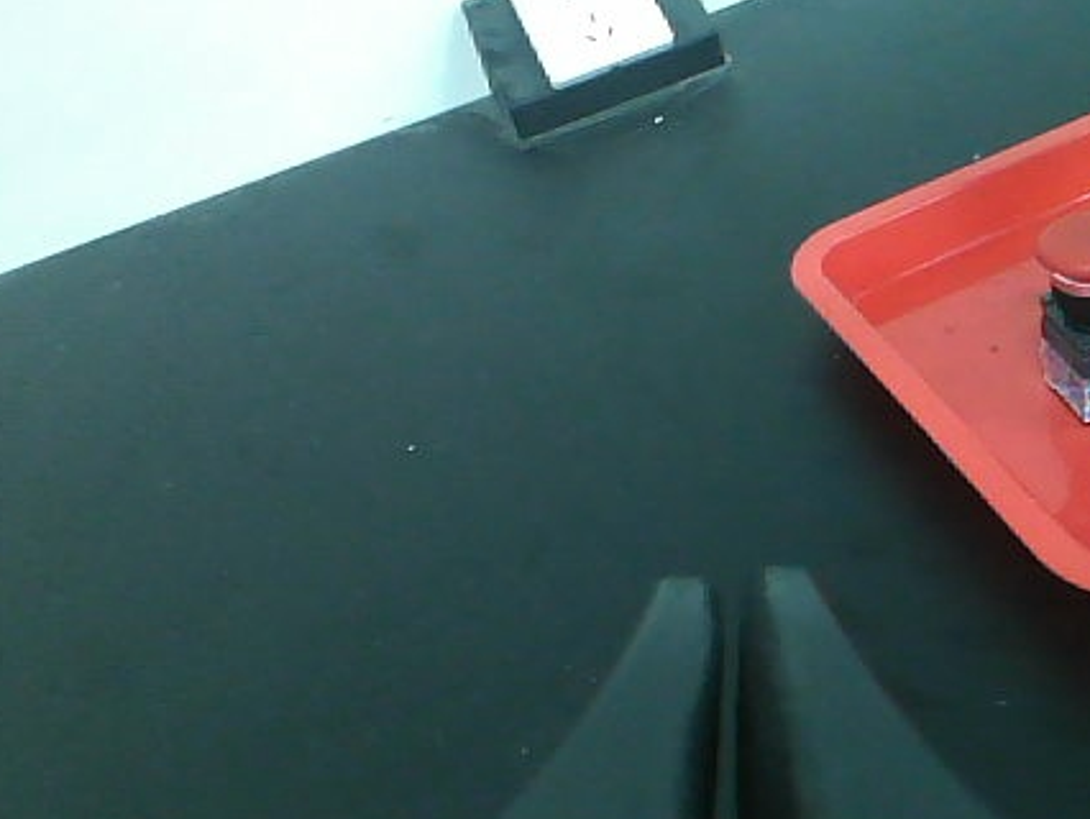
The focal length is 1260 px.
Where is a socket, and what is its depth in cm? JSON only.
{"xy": [582, 42], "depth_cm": 81.1}
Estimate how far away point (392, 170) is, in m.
0.816
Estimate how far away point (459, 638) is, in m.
0.482
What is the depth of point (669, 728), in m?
0.086
